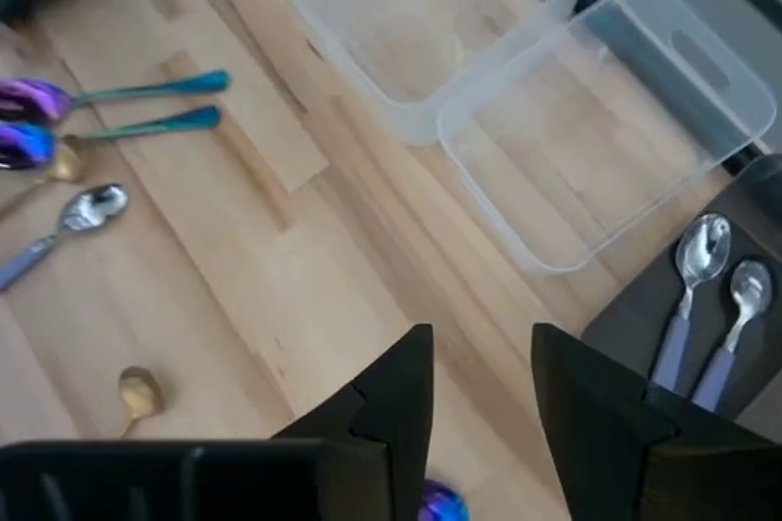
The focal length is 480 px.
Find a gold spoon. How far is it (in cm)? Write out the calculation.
Location: (139, 387)
Edge pixels: (124, 402), (164, 402)
Apparent span = 164 - 124 = 40 px
Real span ≈ 3.0 cm
Depth = focal length * real span / apparent span = 480 * 3.0 / 40 = 36.0 cm
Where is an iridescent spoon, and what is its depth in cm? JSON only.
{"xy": [21, 99], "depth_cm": 39.5}
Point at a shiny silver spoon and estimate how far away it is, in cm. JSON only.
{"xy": [750, 287], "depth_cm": 35.0}
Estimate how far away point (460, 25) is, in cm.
42.0
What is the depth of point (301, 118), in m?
0.405
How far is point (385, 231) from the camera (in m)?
0.381
